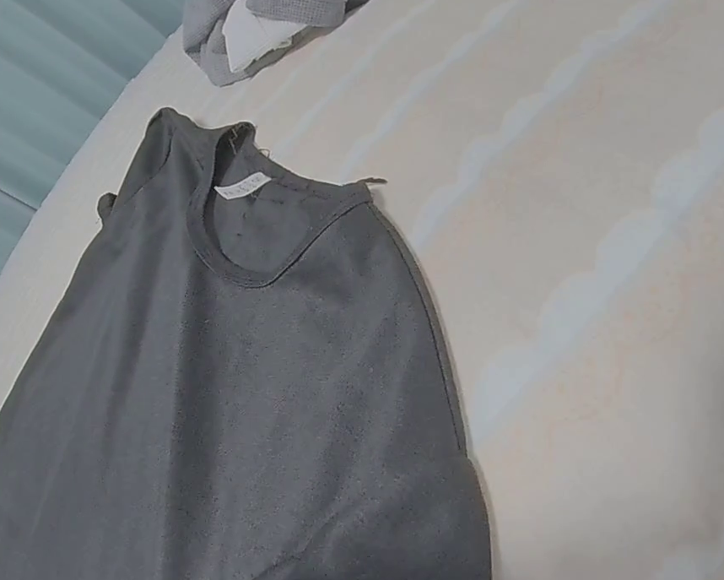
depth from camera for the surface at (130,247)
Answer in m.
0.364 meters
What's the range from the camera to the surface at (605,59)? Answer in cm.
17.3 centimeters
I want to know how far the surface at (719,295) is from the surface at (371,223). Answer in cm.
13.4 centimeters
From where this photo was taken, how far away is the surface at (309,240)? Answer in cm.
21.5 centimeters
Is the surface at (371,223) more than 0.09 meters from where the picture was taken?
Yes
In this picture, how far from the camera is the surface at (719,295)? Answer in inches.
4.1 inches
